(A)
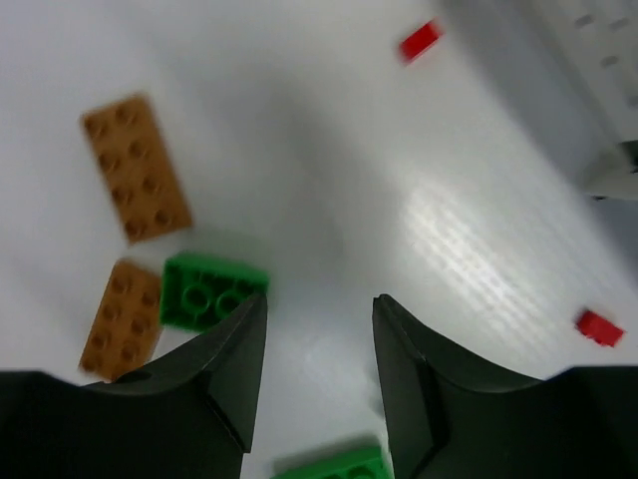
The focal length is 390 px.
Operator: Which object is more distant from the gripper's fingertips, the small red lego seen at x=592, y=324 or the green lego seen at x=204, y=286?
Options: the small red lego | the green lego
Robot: the small red lego
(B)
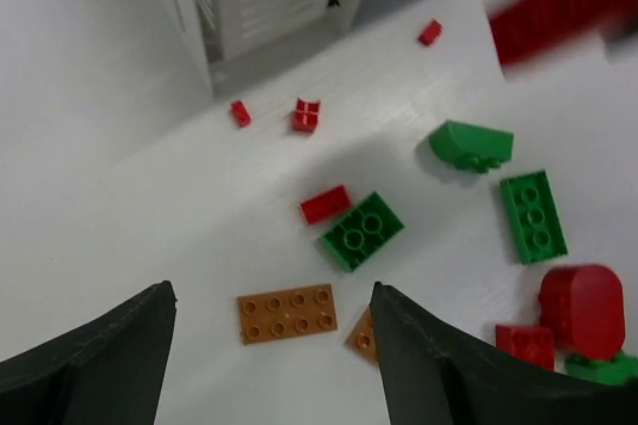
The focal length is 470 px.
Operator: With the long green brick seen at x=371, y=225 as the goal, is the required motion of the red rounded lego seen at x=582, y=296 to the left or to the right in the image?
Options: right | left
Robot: left
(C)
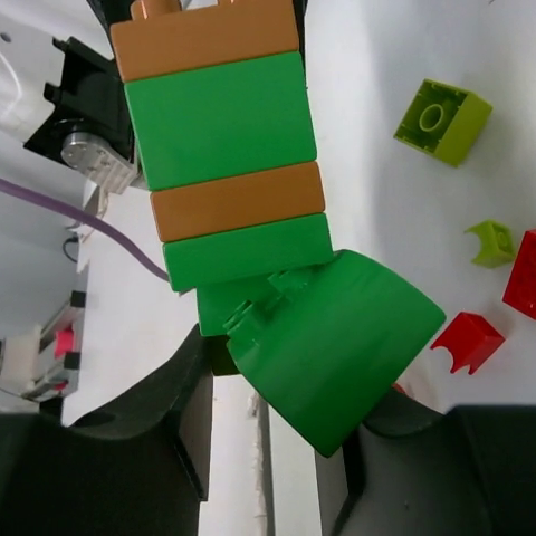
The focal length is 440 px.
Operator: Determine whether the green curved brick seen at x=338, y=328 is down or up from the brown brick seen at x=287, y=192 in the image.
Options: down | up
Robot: down
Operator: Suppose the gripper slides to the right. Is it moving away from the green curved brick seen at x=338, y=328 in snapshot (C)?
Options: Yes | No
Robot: No
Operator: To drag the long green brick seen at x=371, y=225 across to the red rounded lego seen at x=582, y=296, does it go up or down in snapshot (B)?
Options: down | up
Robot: down
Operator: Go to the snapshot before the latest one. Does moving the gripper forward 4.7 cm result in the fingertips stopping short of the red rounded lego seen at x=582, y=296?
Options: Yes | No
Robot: Yes
